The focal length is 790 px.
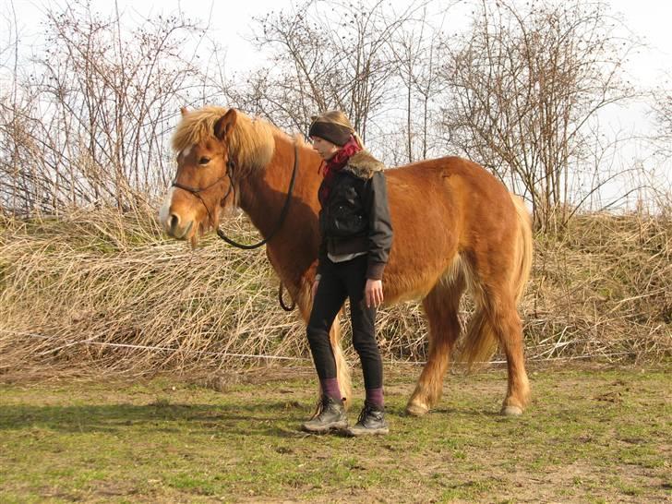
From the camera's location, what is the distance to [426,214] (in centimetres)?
554

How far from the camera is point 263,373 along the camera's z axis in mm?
7629

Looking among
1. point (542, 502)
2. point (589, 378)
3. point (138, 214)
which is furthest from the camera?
point (138, 214)

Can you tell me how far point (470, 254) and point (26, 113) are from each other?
23.5ft

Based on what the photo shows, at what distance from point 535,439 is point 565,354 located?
3666 millimetres

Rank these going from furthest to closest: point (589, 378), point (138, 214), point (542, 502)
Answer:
point (138, 214) → point (589, 378) → point (542, 502)

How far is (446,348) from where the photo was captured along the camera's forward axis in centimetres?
606

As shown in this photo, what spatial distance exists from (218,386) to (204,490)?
3.15 m

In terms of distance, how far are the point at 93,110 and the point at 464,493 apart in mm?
8544

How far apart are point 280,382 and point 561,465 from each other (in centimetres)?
344

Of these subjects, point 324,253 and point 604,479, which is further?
point 324,253

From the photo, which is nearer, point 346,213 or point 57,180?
point 346,213

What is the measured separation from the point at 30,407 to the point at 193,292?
263 cm

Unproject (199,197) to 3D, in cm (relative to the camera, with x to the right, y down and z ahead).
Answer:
(-85, -34, 494)

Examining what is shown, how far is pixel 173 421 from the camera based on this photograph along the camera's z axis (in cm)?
545

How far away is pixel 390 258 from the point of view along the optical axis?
210 inches

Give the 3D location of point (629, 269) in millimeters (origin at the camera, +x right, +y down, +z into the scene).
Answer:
(3663, 213, 9844)

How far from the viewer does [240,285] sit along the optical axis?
8.62m

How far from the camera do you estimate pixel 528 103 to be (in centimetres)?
1041

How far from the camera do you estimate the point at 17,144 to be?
10234mm

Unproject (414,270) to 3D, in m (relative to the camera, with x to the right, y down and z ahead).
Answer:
(0.55, 0.13, 5.45)

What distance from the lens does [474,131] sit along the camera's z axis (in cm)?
1072

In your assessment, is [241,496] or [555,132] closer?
[241,496]
